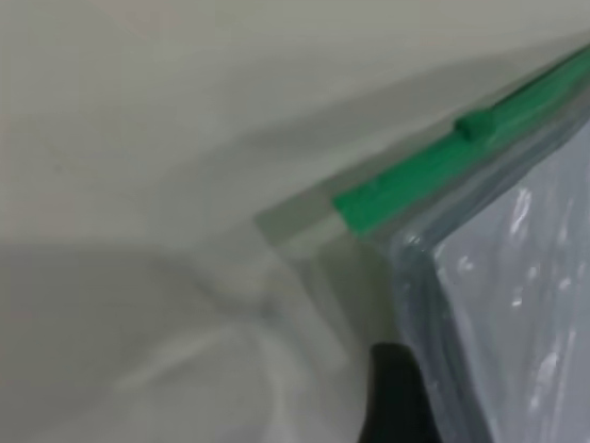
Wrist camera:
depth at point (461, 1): 0.185 metres
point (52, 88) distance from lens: 0.133 metres
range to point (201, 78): 0.148 metres
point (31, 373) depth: 0.127 metres
